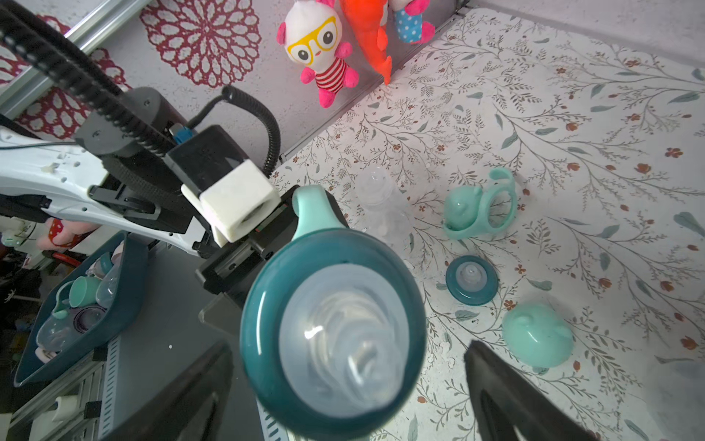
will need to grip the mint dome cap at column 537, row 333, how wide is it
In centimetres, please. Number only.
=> 6.7
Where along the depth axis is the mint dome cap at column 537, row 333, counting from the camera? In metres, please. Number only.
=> 0.273
